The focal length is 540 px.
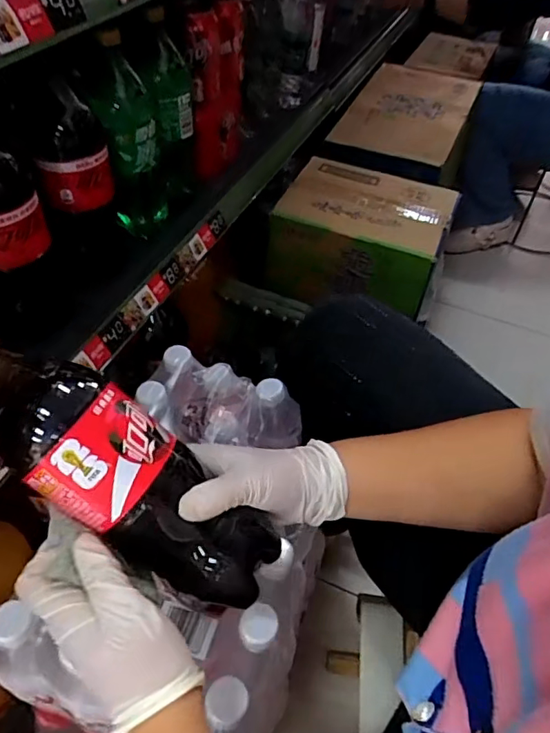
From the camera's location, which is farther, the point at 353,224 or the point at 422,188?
the point at 422,188

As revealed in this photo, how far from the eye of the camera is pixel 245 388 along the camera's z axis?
637 mm

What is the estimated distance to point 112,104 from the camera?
0.584 metres

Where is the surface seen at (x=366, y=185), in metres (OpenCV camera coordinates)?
(0.162, -0.323, 0.955)

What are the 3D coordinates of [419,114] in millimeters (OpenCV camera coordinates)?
(306, -535, 1133)

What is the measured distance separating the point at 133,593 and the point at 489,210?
60.08 inches

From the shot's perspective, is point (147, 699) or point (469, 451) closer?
point (147, 699)

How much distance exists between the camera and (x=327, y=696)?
2.584ft

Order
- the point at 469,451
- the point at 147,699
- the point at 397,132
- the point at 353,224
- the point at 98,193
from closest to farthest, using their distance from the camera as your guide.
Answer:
the point at 147,699
the point at 469,451
the point at 98,193
the point at 353,224
the point at 397,132

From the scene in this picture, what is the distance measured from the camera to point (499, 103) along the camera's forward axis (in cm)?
121.6

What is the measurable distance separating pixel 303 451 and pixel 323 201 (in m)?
0.599

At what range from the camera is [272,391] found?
1.999ft

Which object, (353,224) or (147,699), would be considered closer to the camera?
(147,699)

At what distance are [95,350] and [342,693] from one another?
609 millimetres

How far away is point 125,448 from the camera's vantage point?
330mm

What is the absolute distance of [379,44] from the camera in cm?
159.0

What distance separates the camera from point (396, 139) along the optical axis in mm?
1089

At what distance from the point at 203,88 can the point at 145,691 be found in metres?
0.712

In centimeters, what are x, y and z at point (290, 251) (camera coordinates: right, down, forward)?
(2.7, -19.6, 91.1)

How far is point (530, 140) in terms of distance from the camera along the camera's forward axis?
134.1 cm

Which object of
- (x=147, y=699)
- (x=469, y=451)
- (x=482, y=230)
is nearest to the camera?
(x=147, y=699)

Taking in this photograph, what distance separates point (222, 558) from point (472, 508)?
19.9 centimetres

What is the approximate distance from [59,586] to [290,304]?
1.903 feet
